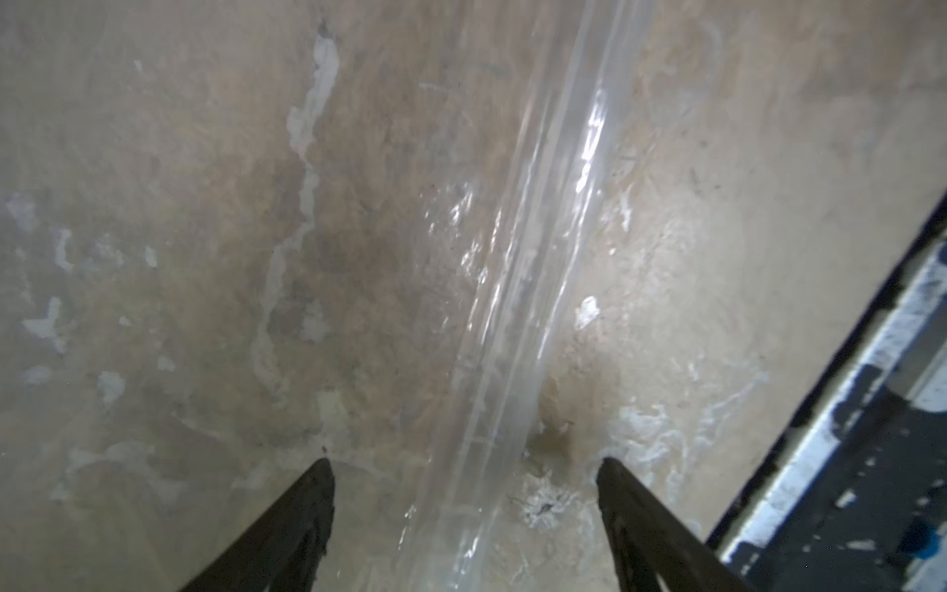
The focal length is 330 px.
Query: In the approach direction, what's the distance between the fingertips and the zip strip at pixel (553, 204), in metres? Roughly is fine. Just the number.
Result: 0.05
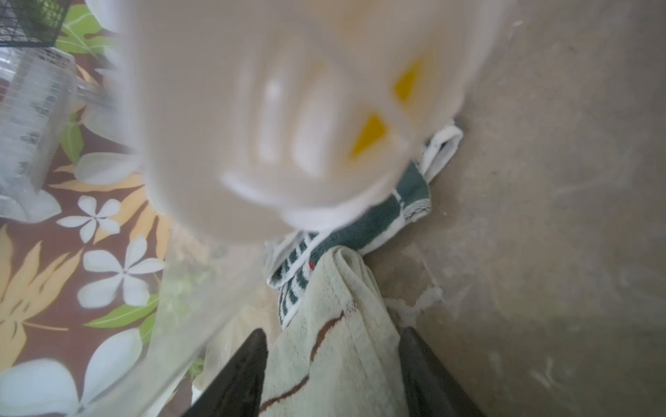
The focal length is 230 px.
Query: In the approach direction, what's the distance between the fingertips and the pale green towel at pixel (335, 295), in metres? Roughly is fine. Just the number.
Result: 0.03
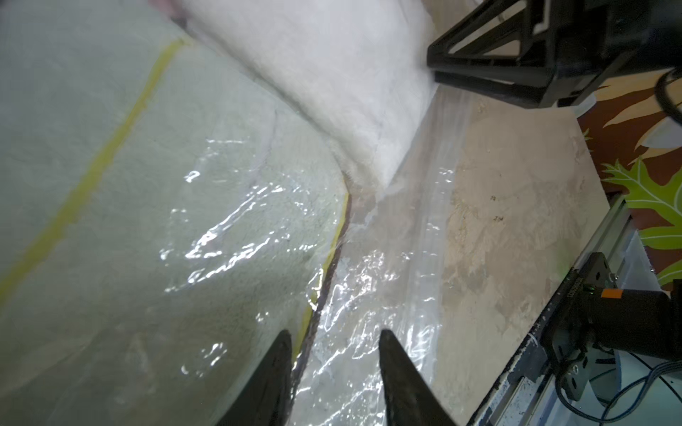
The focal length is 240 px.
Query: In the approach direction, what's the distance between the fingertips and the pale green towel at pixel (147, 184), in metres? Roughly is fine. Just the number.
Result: 0.02
